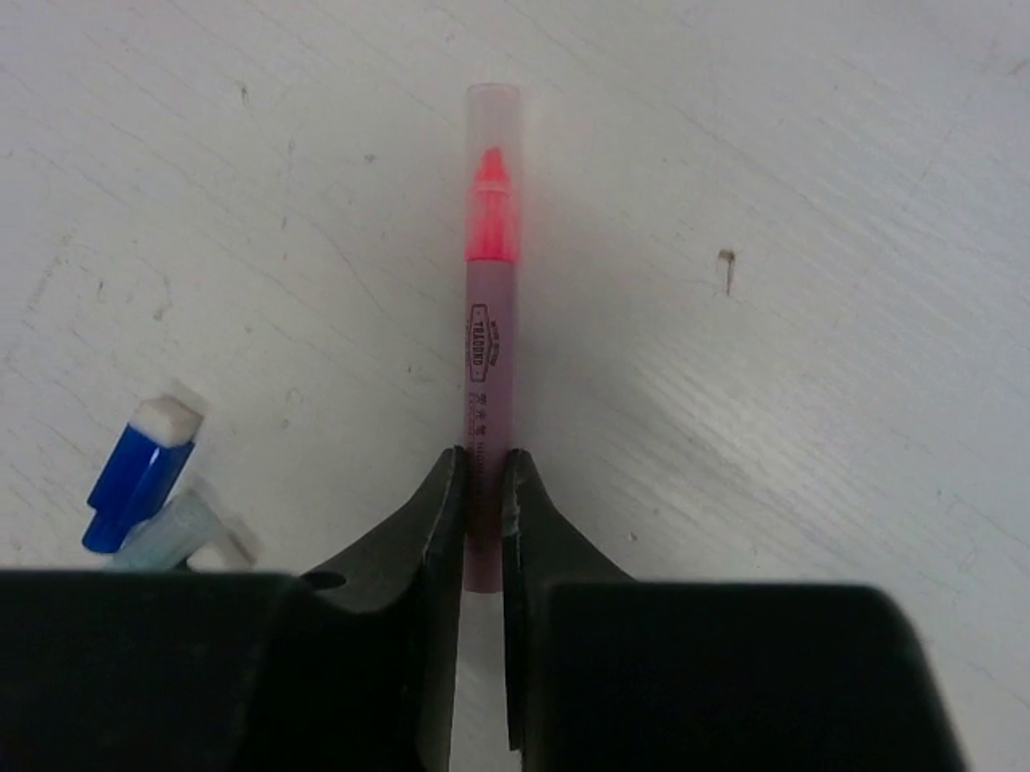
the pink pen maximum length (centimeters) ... 11.8
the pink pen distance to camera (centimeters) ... 14.8
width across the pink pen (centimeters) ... 1.1
